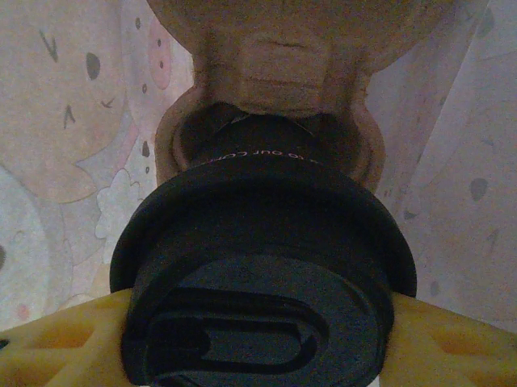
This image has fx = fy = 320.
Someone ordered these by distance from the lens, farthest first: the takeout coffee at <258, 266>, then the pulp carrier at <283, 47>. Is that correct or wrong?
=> Wrong
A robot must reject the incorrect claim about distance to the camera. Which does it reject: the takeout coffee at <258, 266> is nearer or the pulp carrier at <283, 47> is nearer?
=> The pulp carrier is nearer
